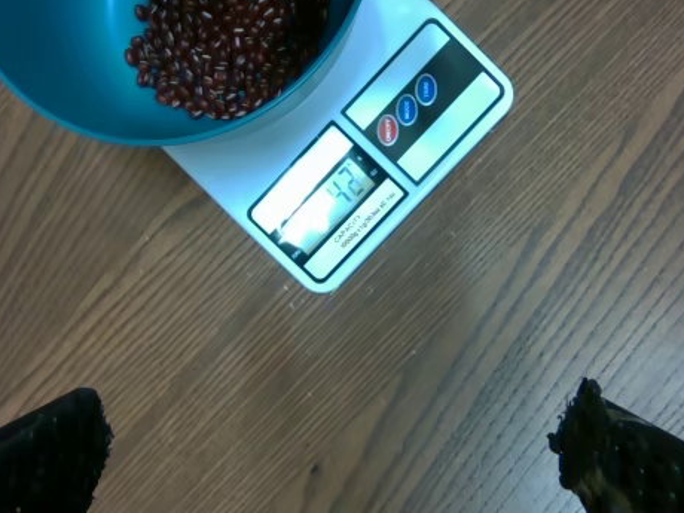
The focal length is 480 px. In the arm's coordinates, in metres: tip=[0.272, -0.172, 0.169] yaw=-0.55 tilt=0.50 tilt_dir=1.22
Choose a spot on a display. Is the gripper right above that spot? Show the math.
Display: at (347, 186)
Going straight down, the gripper lands at: (375, 317)
Gap right in the image ≈ -0.015 m
Gap up in the image ≈ 0.070 m
Image right, in the arm's axes = (cos(yaw), sin(yaw)) = (cos(-0.55), sin(-0.55)) = (0.853, -0.523)
Image up, in the arm's axes = (-sin(yaw), cos(yaw)) = (0.523, 0.853)
Move = gap right × image right + gap up × image up = -0.015 × (0.853, -0.523) + 0.070 × (0.523, 0.853) = (0.024, 0.068) m
Target = tip + move = (0.272, -0.172) + (0.024, 0.068) = (0.296, -0.104) m
Distance to move = √(0.024² + 0.068²) = 0.072 m
Lined up (within 0.02 m)? 0.072 ≥ 0.02, so no
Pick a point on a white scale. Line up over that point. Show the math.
White scale: at (320, 173)
Going straight down, the gripper lands at: (375, 317)
Gap right in the image ≈ -0.028 m
Gap up in the image ≈ 0.077 m
Image right, in the arm's axes = (cos(yaw), sin(yaw)) = (cos(-0.55), sin(-0.55)) = (0.853, -0.523)
Image up, in the arm's axes = (-sin(yaw), cos(yaw)) = (0.523, 0.853)
Move = gap right × image right + gap up × image up = -0.028 × (0.853, -0.523) + 0.077 × (0.523, 0.853) = (0.016, 0.080) m
Target = tip + move = (0.272, -0.172) + (0.016, 0.080) = (0.288, -0.092) m
Distance to move = √(0.016² + 0.080²) = 0.082 m
Lined up already (within 0.02 m)? 0.082 ≥ 0.02, so no
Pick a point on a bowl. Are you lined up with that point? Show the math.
Bowl: at (52, 24)
Going straight down, the gripper lands at: (375, 317)
Gap right in the image ≈ -0.148 m
Gap up in the image ≈ 0.140 m
Image right, in the arm's axes = (cos(yaw), sin(yaw)) = (cos(-0.55), sin(-0.55)) = (0.853, -0.523)
Image up, in the arm's axes = (-sin(yaw), cos(yaw)) = (0.523, 0.853)
Move = gap right × image right + gap up × image up = -0.148 × (0.853, -0.523) + 0.140 × (0.523, 0.853) = (-0.053, 0.197) m
Target = tip + move = (0.272, -0.172) + (-0.053, 0.197) = (0.219, 0.025) m
Distance to move = √((-0.053)² + 0.197²) = 0.204 m
Lined up (within 0.02 m)? 0.204 ≥ 0.02, so no
